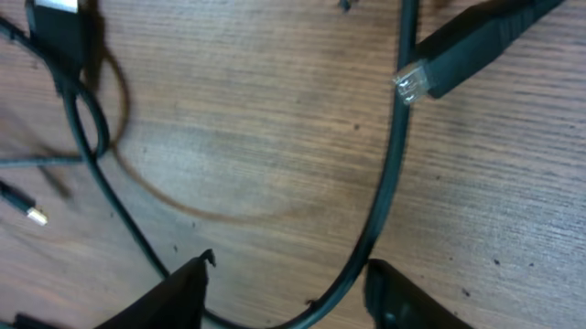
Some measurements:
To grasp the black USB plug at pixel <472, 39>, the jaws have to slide right.
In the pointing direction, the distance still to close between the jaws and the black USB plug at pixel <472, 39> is 1.3cm.
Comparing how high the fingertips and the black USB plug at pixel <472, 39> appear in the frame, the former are lower.
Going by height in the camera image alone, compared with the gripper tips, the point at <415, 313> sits lower.
